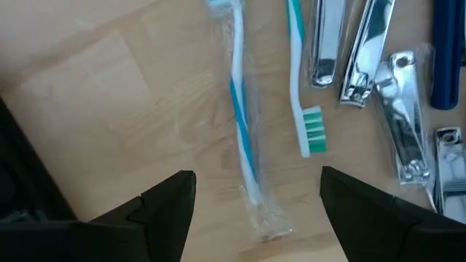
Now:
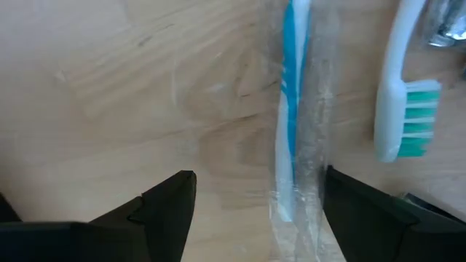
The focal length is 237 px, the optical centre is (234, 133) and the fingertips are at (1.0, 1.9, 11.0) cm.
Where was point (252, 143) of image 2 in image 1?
[227, 154]
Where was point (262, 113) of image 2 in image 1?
[230, 135]
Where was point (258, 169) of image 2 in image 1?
[234, 170]
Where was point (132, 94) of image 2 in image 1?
[152, 132]
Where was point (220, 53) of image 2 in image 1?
[201, 103]
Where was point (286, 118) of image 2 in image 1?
[241, 138]
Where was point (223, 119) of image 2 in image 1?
[208, 141]
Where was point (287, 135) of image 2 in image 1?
[244, 148]
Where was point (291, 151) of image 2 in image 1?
[248, 158]
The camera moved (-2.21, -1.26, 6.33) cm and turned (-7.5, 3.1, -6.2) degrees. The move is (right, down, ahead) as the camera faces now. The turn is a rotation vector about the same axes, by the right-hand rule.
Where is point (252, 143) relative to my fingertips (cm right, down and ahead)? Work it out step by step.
Match in image 1: (227, 154)
Lens distortion: small
Without the rotation = (227, 154) rotated by (7.5, -3.1, 6.2) degrees = (214, 121)
Shift in x = 214 − 252 = -38 px
Pixels from centre = 214 − 234 = -20 px
Depth = (focal length × move right − pixels from centre × move ahead) / shift = (237 × (-2.21) − (-20) × 6.33) / (-38) = (-523.77 − (-126.6)) / (-38) = -397.17 / (-38) = 10.5 cm
Right of the camera = (x − centre x) × depth / focal length = (252 − 234) × 10.5 / 237 = 0.8 cm
Down from the camera = (y − centre y) × depth / focal length = (143 − 133) × 10.5 / 237 = 0.4 cm
Offset = (right, down, depth) − fingertips = (0.8, 0.4, 10.5) − (1.0, 1.9, 11.0) = (-0.2, -1.5, -0.5) cm
Is that point where the fingertips would close? maybe
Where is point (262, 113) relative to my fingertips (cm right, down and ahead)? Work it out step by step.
Match in image 1: (230, 135)
Lens distortion: small
Without the rotation = (230, 135) rotated by (7.5, -3.1, 6.2) degrees = (219, 103)
Shift in x = 219 − 262 = -43 px
Pixels from centre = 219 − 234 = -15 px
Depth = (focal length × move right − pixels from centre × move ahead) / shift = (237 × (-2.21) − (-15) × 6.33) / (-43) = (-523.77 − (-94.95)) / (-43) = -428.82 / (-43) = 10.0 cm
Right of the camera = (x − centre x) × depth / focal length = (262 − 234) × 10.0 / 237 = 1.2 cm
Down from the camera = (y − centre y) × depth / focal length = (113 − 133) × 10.0 / 237 = -0.8 cm
Offset = (right, down, depth) − fingertips = (1.2, -0.8, 10.0) − (1.0, 1.9, 11.0) = (0.2, -2.7, -1.0) cm
Is that point where the fingertips would close? no
